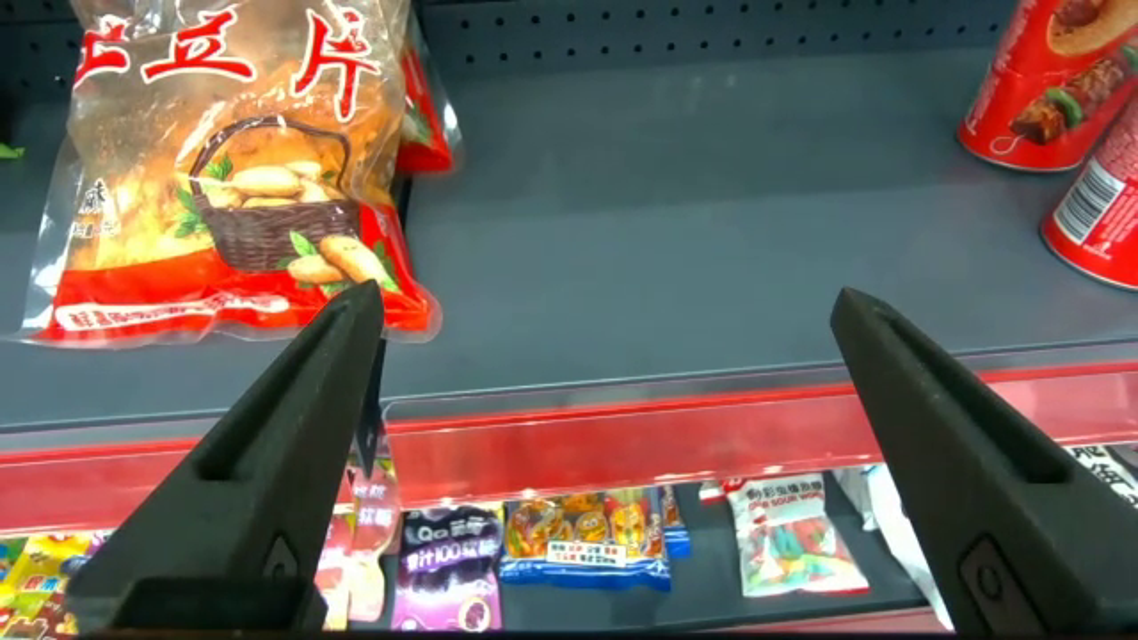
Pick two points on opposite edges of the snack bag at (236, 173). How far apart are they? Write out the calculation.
True size ≈ 16.0 cm
Edges: (56, 173), (390, 173)
Size in the image = 390 − 56 = 334 px
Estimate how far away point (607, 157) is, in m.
0.344
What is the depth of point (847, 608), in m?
0.511
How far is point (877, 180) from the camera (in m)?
0.326
